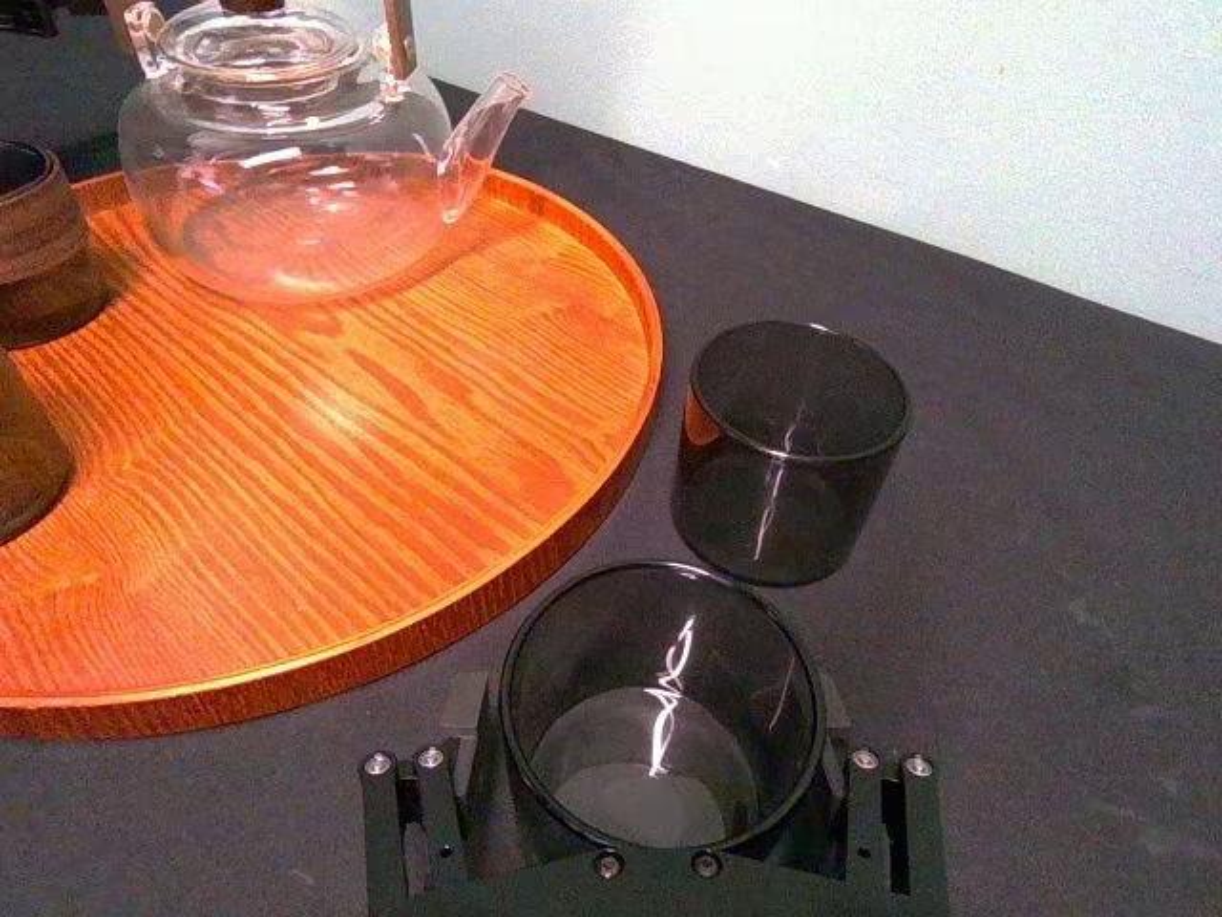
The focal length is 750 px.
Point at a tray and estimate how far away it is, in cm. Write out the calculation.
Location: (319, 488)
Edge pixels: (76, 456), (639, 451)
Size in the image = sqrt((639 - 76)^2 + (456 - 451)^2) = 563 px
Real size: about 19.9 cm
Distance = focal length * real size / size in the image = 750 * 19.9 / 563 = 26.5 cm
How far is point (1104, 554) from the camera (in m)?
0.255
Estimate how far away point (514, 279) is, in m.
0.355
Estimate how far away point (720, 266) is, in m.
0.379
